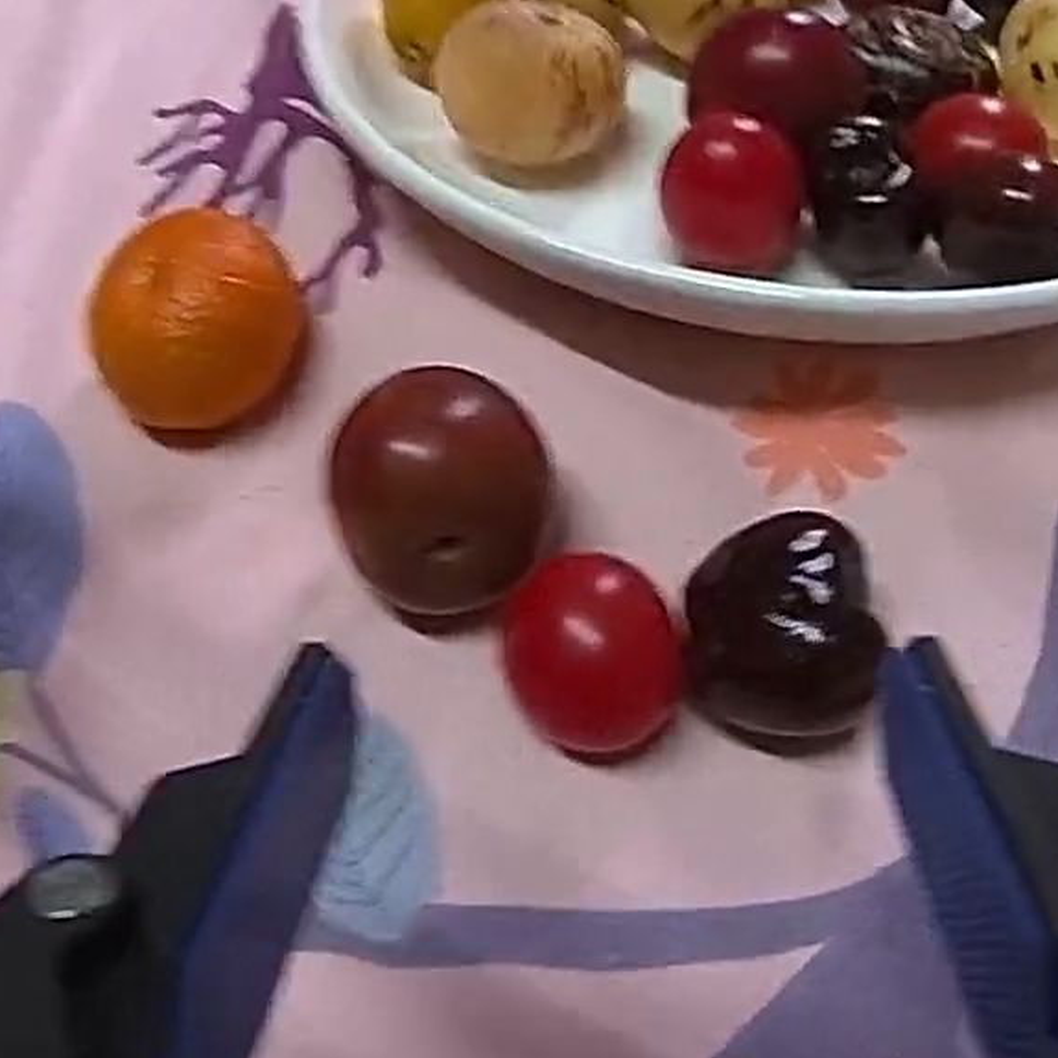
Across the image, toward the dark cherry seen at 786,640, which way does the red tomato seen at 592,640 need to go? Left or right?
Right
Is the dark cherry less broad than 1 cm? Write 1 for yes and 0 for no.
0
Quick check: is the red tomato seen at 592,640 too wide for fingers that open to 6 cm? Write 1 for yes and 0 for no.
0
